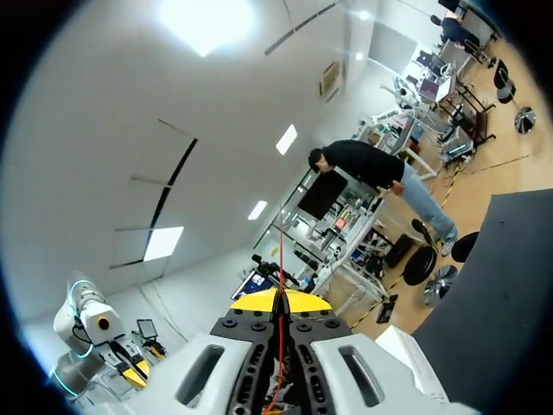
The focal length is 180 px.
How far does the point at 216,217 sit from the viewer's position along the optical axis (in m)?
3.268

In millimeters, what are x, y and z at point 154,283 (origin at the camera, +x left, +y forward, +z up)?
(2157, 2366, -1212)

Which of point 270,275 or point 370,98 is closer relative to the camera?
point 270,275

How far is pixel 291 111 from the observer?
295.2cm

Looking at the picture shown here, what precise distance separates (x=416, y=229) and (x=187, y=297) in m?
3.382

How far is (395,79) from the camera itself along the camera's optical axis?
1.950 metres

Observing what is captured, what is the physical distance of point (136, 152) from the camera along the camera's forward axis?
1131 millimetres

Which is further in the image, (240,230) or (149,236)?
(240,230)

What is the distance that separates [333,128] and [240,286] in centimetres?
438.1

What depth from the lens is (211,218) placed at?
3120 millimetres

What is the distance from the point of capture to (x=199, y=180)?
2.200 metres

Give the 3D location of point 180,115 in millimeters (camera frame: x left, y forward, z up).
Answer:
(931, 1319, 884)

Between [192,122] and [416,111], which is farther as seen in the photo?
[416,111]

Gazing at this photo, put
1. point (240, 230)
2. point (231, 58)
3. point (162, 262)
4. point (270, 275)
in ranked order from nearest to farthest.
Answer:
point (231, 58) < point (162, 262) < point (270, 275) < point (240, 230)

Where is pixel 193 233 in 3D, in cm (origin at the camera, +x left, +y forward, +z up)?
(150.3, 287.1, -36.7)

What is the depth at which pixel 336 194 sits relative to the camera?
211.4 cm

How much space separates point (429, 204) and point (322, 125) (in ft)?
13.537

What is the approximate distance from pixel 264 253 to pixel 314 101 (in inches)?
208.42

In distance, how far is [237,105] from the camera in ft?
6.098

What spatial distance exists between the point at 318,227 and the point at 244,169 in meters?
1.740

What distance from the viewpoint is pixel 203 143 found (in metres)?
1.844

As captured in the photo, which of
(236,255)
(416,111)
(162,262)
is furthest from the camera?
(236,255)

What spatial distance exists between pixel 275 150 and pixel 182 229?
7.483ft
